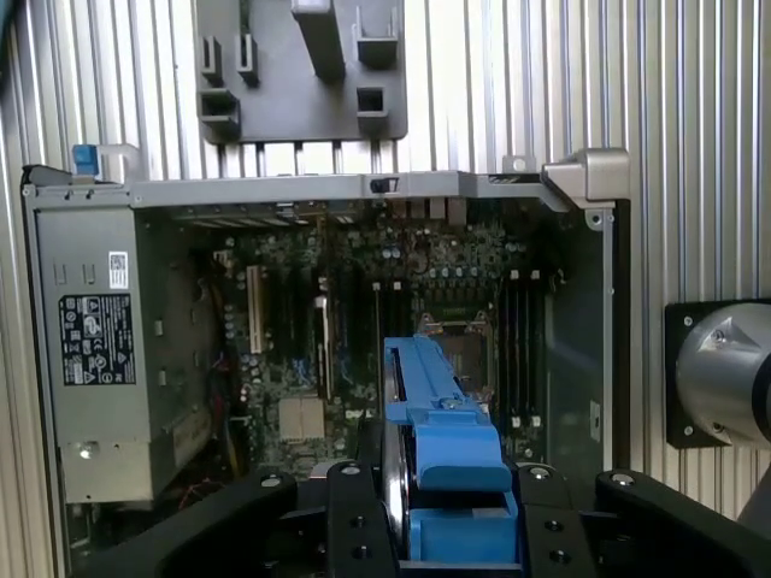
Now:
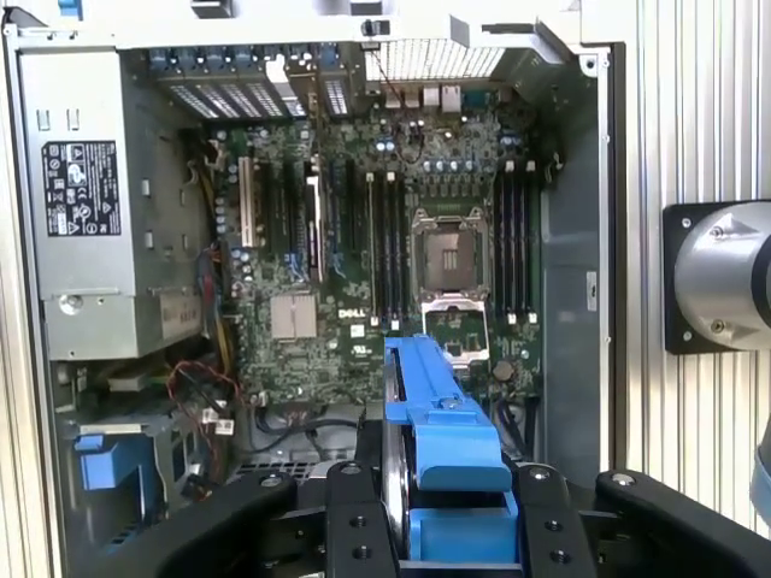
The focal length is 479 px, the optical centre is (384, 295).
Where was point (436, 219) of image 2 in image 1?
[442, 324]
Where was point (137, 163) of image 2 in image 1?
[151, 305]
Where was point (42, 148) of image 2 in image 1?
[59, 301]
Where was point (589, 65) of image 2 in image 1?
[595, 219]
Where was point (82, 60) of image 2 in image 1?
[98, 218]
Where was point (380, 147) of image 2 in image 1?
[386, 254]
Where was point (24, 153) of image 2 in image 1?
[42, 307]
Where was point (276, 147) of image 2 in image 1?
[283, 253]
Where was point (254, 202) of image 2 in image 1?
[262, 310]
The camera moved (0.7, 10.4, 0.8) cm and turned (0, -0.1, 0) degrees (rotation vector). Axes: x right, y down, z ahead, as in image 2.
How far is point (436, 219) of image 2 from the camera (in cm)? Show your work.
Match in image 1: (442, 324)
Lens distortion: small
With the camera's turn undone = (442, 324) rotated by (0, 0.1, 0) degrees = (443, 324)
Disparity in y = 324 − 219 = 105 px
Pixels from centre = 324 − 295 = 29 px
Depth = (focal length × move down − pixels from centre × move ahead) / disparity = (479 × 10.4 − 29 × 0.8) / 105 = (4981.6 − 23.2) / 105 = 4958.4 / 105 = 47.2 cm
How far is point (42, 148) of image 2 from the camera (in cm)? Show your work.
Match in image 1: (59, 301)
Lens distortion: small
With the camera's turn undone = (59, 301) rotated by (0, 0.1, 0) degrees = (60, 301)
Disparity in y = 301 − 148 = 153 px
Pixels from centre = 301 − 295 = 6 px
Depth = (focal length × move down − pixels from centre × move ahead) / disparity = (479 × 10.4 − 6 × 0.8) / 153 = (4981.6 − 4.8) / 153 = 4976.8 / 153 = 32.5 cm
